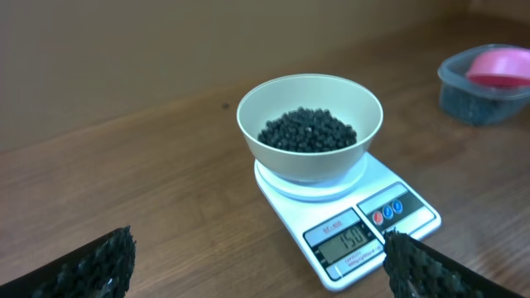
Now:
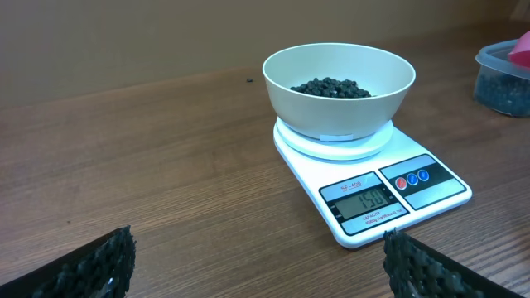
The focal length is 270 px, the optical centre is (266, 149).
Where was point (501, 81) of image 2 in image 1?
[462, 94]
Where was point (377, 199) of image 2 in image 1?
[357, 237]
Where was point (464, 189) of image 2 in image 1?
[434, 216]
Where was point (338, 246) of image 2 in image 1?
[325, 290]
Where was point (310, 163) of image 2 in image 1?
[292, 205]
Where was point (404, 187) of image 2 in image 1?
[381, 221]
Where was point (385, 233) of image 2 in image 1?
[366, 273]
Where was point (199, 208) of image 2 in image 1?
[192, 261]
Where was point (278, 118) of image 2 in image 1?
[257, 161]
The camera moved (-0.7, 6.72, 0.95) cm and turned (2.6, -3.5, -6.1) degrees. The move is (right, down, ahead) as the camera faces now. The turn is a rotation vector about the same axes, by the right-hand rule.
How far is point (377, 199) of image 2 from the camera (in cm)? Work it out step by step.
In image 1: (357, 237)
Lens distortion: small
With the camera's turn undone = (357, 237) rotated by (-2.6, 3.5, 6.1) degrees = (366, 263)
Shift in y = 263 - 199 = 64 px
Pixels from centre = 263 - 149 = 114 px
Depth = (focal length · move down - pixels from centre · move ahead) / shift = (270 · 6.72 - 114 · 0.95) / 64 = (1814.4 - 108.3) / 64 = 1706.1 / 64 = 26.7 cm
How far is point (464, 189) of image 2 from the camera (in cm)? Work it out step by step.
In image 1: (434, 216)
Lens distortion: small
With the camera's turn undone = (434, 216) rotated by (-2.6, 3.5, 6.1) degrees = (451, 252)
Shift in y = 252 - 189 = 63 px
Pixels from centre = 252 - 149 = 103 px
Depth = (focal length · move down - pixels from centre · move ahead) / shift = (270 · 6.72 - 103 · 0.95) / 63 = (1814.4 - 97.85) / 63 = 1716.55 / 63 = 27.2 cm
